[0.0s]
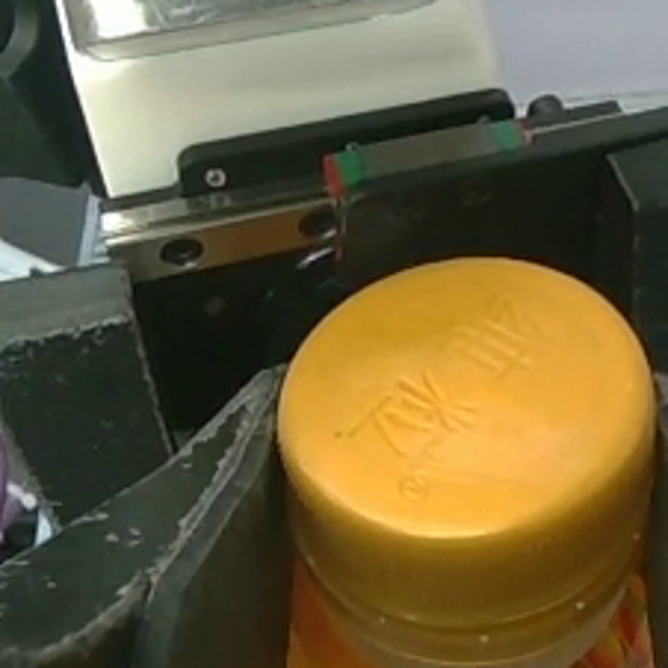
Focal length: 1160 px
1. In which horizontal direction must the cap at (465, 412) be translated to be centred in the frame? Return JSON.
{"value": "left"}
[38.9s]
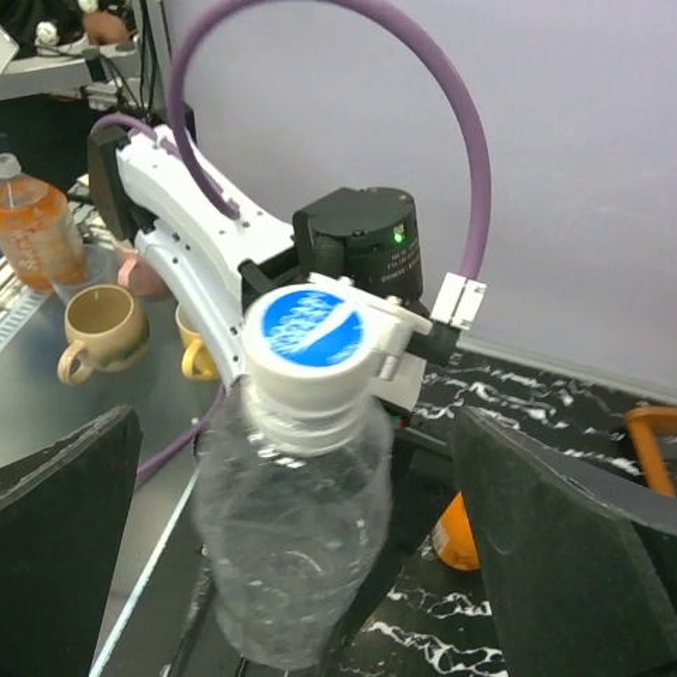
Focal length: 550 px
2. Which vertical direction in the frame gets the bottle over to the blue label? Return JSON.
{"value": "up"}
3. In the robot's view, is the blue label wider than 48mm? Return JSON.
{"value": false}
